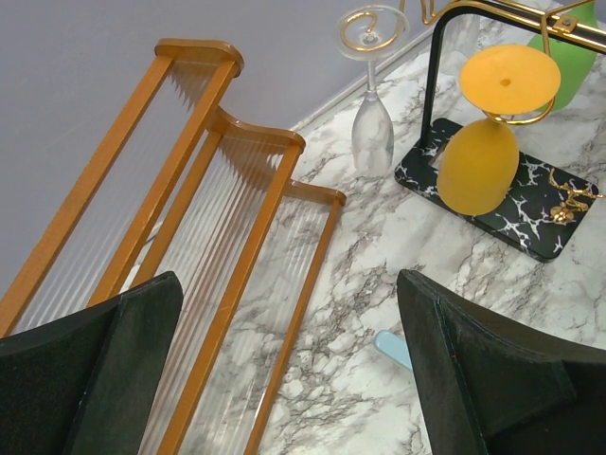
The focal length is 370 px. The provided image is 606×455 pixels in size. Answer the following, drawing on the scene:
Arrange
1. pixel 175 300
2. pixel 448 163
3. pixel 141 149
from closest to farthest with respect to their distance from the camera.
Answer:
pixel 175 300 < pixel 448 163 < pixel 141 149

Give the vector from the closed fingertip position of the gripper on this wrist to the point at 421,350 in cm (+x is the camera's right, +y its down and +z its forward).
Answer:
(4.5, 2.0, -2.8)

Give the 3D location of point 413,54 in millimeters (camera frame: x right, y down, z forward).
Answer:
(211, -351, 728)

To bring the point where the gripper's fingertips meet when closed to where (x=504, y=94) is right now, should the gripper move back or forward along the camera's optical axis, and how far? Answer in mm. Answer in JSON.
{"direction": "forward", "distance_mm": 151}

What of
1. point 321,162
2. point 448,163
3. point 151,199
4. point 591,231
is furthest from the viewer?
point 321,162

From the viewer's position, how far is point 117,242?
14.59 inches

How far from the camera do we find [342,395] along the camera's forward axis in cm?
50.2

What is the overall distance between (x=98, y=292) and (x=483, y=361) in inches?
12.20

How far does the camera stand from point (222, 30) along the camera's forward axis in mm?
511

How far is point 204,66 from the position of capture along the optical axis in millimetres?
403

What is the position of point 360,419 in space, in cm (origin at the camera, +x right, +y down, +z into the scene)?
(7.1, 24.5, 48.5)

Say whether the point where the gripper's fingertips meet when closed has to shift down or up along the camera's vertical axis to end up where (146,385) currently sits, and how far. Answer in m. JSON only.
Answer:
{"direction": "down", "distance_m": 0.029}

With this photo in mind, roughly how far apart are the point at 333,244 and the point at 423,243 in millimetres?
139

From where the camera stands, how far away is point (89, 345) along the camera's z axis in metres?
0.085

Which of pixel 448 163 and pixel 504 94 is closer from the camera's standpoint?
pixel 504 94

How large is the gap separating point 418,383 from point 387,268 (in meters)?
0.445

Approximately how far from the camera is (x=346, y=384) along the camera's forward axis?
0.506 m

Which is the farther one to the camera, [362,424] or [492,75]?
[362,424]

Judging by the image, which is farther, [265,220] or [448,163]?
[265,220]

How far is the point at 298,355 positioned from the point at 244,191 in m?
0.281

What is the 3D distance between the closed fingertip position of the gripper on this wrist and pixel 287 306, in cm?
43.2

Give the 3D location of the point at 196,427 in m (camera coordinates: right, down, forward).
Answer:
(-0.157, 0.278, 0.524)

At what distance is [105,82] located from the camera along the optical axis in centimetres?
46.6

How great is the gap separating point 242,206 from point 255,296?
0.153 meters

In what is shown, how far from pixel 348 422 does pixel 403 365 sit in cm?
11.0

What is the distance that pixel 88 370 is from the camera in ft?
0.279

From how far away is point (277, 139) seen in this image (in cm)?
49.7
